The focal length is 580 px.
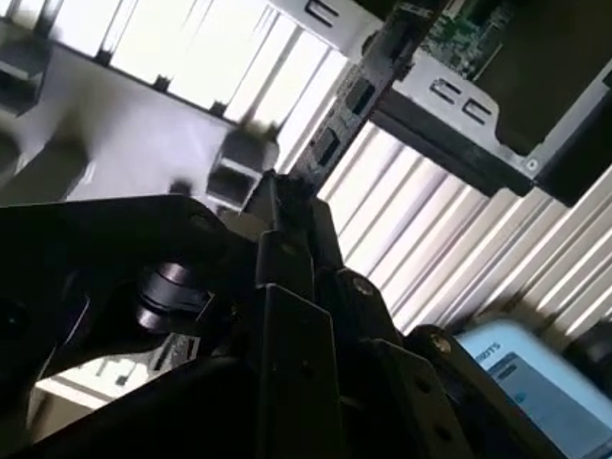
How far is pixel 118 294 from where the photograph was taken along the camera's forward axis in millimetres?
99

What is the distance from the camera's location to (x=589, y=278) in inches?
18.33

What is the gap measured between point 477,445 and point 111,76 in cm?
33.1

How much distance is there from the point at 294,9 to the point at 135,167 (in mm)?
223

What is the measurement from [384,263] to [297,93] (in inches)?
5.77

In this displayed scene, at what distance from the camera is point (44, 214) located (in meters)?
0.09

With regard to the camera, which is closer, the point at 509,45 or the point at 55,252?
the point at 55,252

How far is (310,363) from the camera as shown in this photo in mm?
84

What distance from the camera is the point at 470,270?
450 mm

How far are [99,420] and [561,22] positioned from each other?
291 millimetres

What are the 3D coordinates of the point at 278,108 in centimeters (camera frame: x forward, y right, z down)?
(38.3, -1.9, -8.0)

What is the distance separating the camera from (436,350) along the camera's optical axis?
0.11 m

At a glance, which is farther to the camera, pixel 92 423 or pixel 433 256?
pixel 433 256

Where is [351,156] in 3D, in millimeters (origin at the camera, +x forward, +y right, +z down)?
(399, 30, -50)

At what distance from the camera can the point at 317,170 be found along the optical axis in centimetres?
16.0

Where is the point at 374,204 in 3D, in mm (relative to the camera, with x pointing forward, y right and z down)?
(418, 49, -18)

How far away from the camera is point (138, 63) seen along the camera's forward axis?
14.26 inches

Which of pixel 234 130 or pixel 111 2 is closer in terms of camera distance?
pixel 111 2

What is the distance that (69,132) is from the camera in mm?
373

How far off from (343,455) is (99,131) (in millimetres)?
348

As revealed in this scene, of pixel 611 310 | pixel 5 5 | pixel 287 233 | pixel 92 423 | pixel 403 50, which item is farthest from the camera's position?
pixel 611 310

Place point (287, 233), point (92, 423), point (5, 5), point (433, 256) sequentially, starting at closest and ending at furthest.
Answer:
1. point (92, 423)
2. point (287, 233)
3. point (5, 5)
4. point (433, 256)

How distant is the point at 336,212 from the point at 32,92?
8.52 inches
